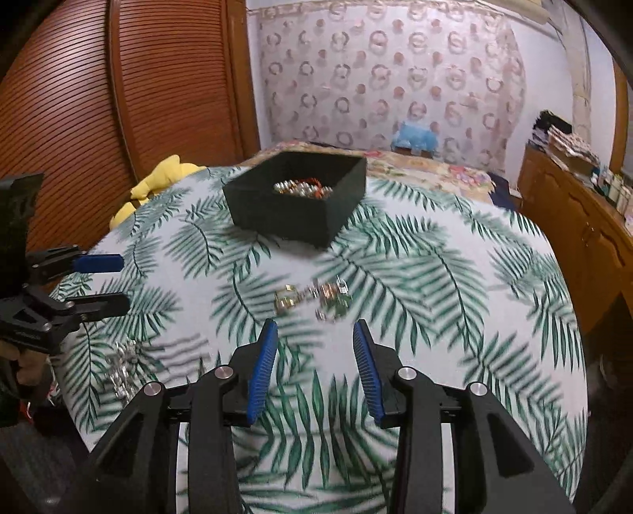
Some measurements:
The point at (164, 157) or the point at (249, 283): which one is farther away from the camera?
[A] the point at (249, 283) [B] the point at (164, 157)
B
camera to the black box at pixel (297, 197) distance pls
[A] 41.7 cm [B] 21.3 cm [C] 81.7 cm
B
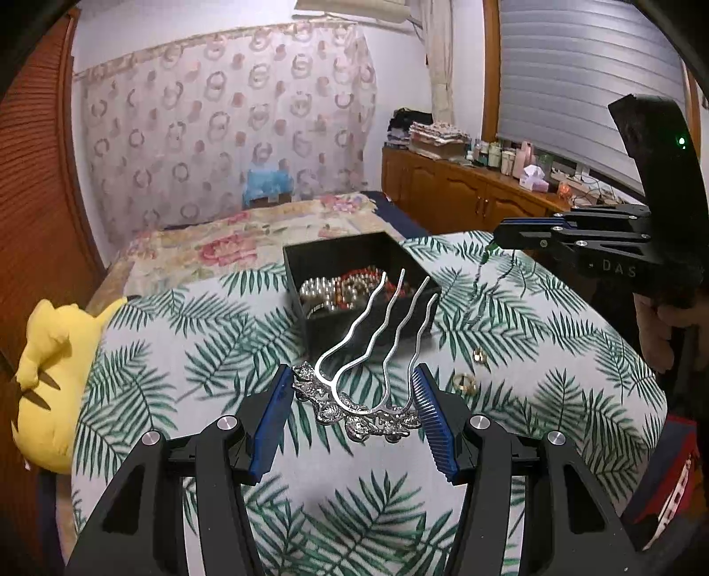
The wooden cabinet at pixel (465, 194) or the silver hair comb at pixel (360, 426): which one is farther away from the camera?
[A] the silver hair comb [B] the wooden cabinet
B
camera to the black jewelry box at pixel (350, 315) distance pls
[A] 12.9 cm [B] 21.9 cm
B
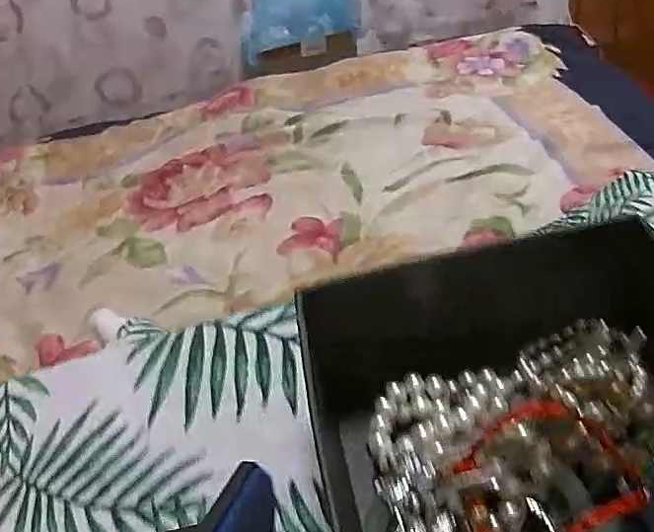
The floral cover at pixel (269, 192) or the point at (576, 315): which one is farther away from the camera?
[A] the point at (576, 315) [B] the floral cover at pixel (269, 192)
B
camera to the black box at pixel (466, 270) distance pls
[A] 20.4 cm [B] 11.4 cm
A
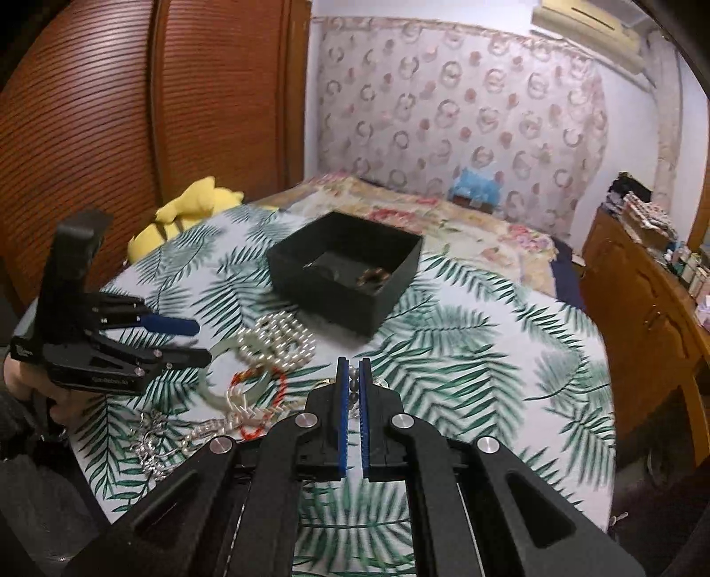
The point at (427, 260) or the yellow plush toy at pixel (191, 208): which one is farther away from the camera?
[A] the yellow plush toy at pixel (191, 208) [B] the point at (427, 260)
A
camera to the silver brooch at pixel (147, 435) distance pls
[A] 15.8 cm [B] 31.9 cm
A
